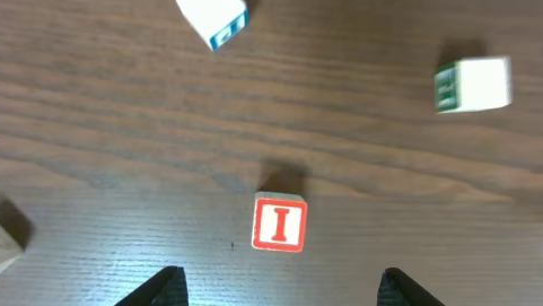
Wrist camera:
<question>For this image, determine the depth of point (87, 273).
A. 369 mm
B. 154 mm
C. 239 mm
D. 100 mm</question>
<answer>C. 239 mm</answer>
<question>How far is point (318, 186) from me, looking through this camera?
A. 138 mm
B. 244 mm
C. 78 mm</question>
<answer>B. 244 mm</answer>
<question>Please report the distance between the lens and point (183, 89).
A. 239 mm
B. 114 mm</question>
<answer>A. 239 mm</answer>
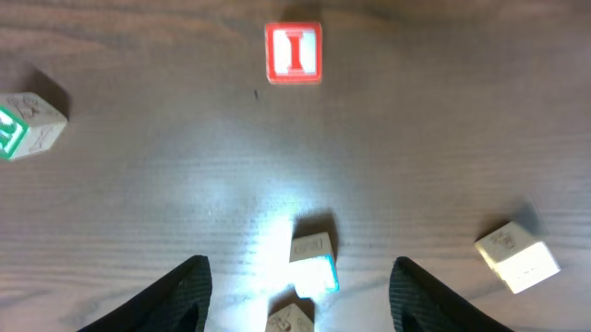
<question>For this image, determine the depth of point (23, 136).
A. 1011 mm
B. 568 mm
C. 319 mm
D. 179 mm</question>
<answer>D. 179 mm</answer>
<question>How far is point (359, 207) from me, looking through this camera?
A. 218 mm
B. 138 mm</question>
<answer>A. 218 mm</answer>
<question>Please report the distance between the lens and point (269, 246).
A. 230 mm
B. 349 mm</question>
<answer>A. 230 mm</answer>
